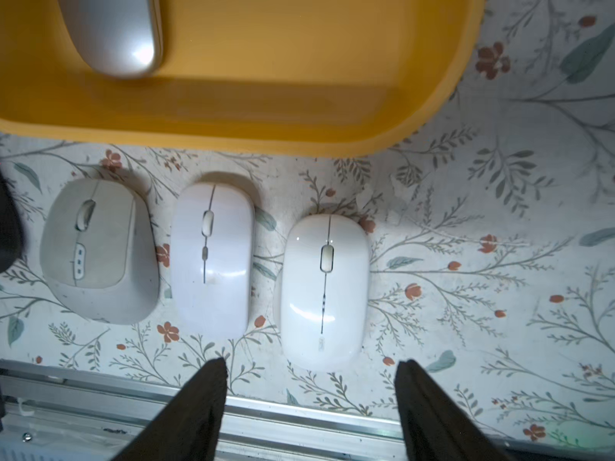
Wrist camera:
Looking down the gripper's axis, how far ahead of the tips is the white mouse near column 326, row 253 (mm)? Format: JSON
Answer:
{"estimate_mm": 79}
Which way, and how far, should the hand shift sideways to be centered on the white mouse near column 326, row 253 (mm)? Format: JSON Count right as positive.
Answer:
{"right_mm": 7}
